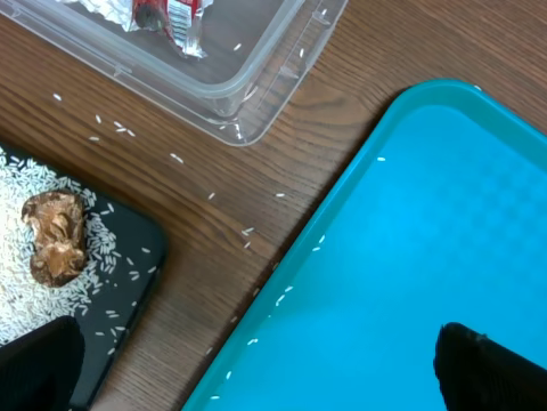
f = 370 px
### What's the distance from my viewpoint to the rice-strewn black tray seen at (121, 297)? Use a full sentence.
Measured from the camera, the rice-strewn black tray seen at (121, 297) is 27.1 cm away.

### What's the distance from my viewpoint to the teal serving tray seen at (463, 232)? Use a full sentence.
Measured from the camera, the teal serving tray seen at (463, 232) is 28.0 cm away.

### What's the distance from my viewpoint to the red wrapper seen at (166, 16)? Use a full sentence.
Measured from the camera, the red wrapper seen at (166, 16) is 22.8 cm away.

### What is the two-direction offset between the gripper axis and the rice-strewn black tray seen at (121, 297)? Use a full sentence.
To center the rice-strewn black tray seen at (121, 297) on the tool axis, the gripper moves 10.2 cm left and 10.7 cm down.

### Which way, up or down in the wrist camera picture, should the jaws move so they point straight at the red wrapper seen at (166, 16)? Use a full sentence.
For the jaws to point directly at the red wrapper seen at (166, 16), the camera frame direction is up.

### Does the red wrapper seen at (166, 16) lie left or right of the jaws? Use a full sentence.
Horizontally, the red wrapper seen at (166, 16) is offset from the gripper to the left.

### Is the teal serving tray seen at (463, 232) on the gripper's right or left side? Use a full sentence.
To bring the tool in line with the teal serving tray seen at (463, 232), nudge it right.

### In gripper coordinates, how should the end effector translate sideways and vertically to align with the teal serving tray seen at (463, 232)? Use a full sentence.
The sideways and vertical offset from the gripper's axis to the teal serving tray seen at (463, 232) is 15.4 cm right and 6.9 cm down.

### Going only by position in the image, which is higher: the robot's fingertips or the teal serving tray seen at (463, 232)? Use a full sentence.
The teal serving tray seen at (463, 232) is higher in the image.

